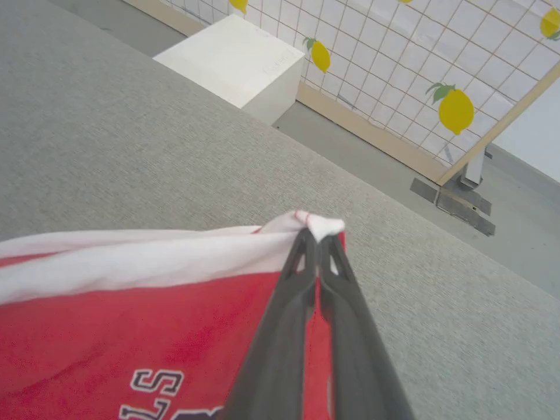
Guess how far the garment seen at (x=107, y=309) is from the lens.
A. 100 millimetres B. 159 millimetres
B
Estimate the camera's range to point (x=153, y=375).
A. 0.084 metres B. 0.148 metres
B
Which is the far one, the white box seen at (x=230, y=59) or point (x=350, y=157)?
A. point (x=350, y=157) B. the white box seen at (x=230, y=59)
A
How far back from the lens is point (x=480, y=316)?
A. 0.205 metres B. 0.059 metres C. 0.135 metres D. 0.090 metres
A
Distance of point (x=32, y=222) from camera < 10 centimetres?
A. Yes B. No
B
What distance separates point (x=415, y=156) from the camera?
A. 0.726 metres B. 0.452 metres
A
